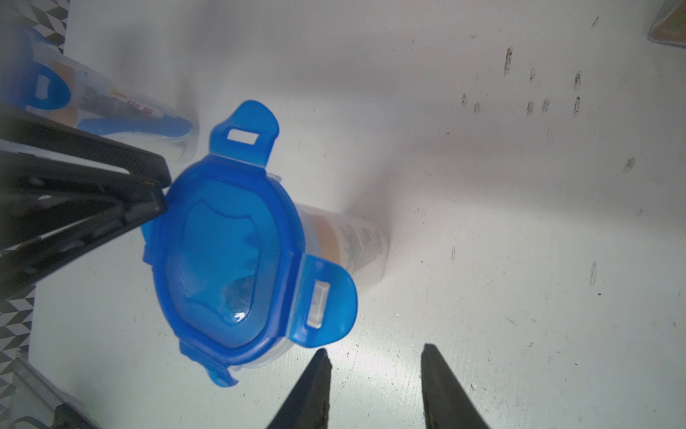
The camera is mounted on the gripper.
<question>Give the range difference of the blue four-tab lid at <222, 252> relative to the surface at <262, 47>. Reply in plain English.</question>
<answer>Just about -191 millimetres.</answer>
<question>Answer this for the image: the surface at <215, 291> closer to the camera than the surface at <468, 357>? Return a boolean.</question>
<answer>True</answer>
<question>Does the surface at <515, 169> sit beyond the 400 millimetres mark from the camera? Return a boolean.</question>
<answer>False</answer>
